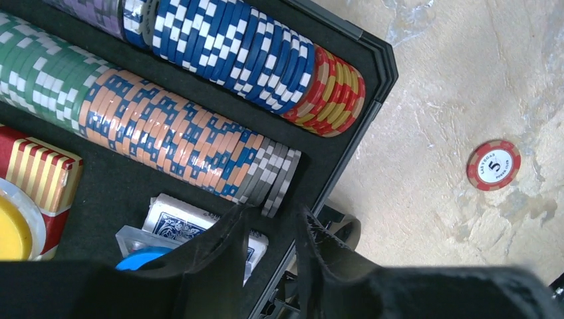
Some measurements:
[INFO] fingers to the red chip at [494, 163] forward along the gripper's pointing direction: 6.0 centimeters
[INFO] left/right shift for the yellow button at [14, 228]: 11.8 centimeters left
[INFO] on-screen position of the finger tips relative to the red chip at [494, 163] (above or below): below
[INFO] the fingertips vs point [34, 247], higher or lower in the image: higher
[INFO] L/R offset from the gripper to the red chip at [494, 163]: 16.3 centimeters right
